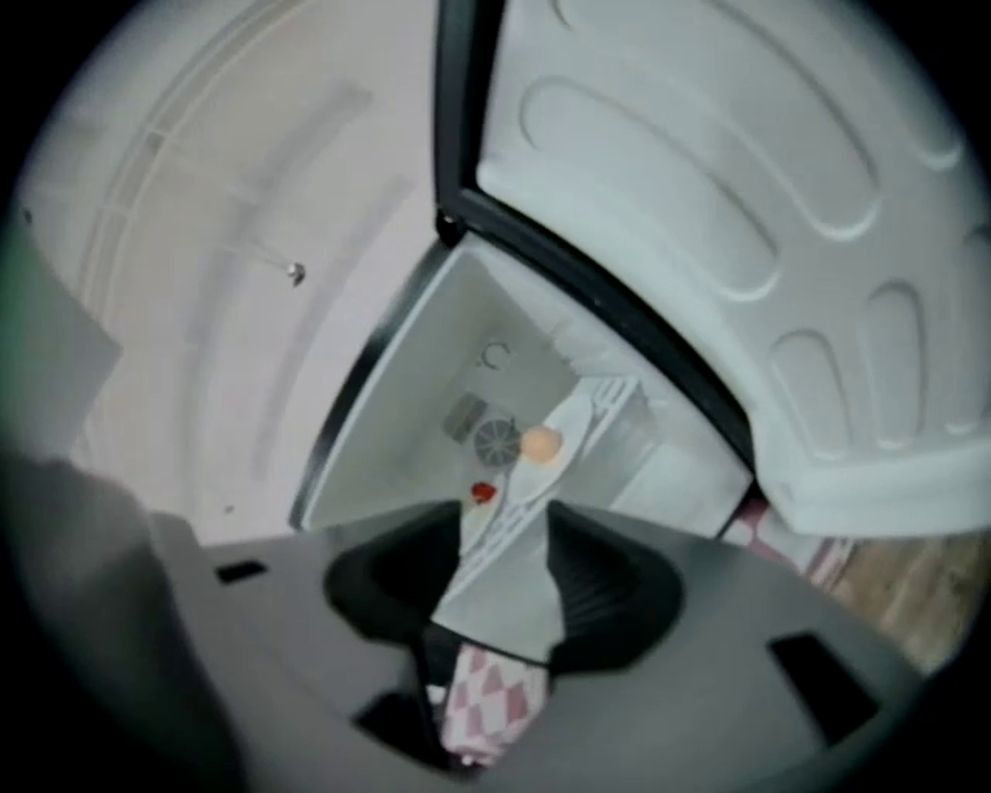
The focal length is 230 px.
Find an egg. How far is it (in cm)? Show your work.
Location: (541, 445)
Endpoints: (522, 435), (557, 453)
Span in the image = √((557 - 522)² + (453 - 435)²) = 39 px
Actual span ≈ 4.1 cm
Depth = focal length · actual span / span in the image = 230 · 4.1 / 39 = 24.2 cm
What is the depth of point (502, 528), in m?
0.25
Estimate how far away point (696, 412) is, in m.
0.18
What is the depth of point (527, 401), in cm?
38.5
